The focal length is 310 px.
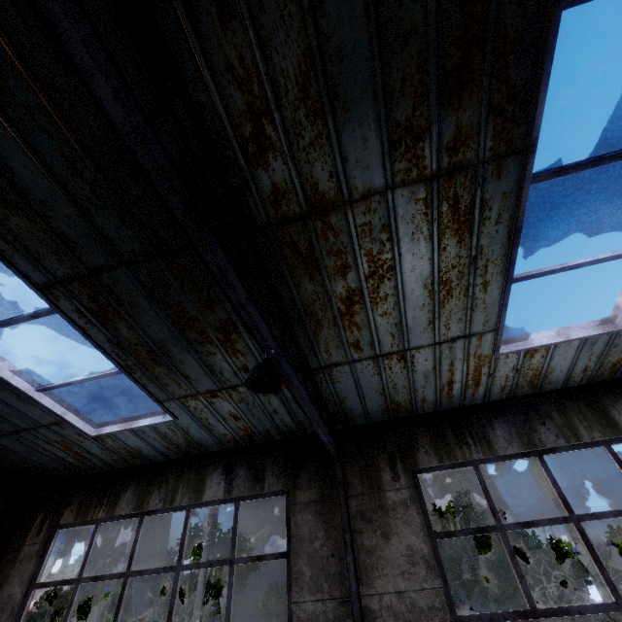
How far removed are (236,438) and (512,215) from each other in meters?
6.47

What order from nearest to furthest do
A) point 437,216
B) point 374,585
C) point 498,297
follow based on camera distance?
point 437,216
point 498,297
point 374,585

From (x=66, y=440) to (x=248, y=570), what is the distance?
24.3 meters

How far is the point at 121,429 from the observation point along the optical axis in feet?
20.7

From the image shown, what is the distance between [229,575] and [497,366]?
6.09m

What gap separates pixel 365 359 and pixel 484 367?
221 centimetres

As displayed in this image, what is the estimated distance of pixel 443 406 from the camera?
251 inches

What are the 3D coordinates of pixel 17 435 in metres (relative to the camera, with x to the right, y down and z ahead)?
(-6.03, 2.56, 6.38)

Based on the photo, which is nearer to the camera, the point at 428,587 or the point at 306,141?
the point at 306,141

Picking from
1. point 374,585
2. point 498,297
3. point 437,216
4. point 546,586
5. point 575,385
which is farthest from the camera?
point 546,586

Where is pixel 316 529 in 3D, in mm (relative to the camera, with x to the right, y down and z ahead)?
(97, 3965, 5652)

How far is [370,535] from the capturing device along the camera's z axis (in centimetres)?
538

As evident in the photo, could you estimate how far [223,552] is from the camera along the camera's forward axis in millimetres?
23328

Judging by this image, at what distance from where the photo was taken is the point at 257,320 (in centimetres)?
319

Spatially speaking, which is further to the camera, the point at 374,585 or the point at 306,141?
the point at 374,585

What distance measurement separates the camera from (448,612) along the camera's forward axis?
14.9ft

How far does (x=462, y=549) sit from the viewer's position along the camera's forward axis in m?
18.8

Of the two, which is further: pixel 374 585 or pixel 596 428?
pixel 596 428

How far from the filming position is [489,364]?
18.1 feet

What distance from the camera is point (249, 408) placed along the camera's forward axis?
20.0ft

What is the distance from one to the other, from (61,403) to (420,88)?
758 centimetres

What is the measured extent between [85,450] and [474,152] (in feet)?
29.5

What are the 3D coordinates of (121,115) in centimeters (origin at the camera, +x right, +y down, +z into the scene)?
(-105, -109, 173)
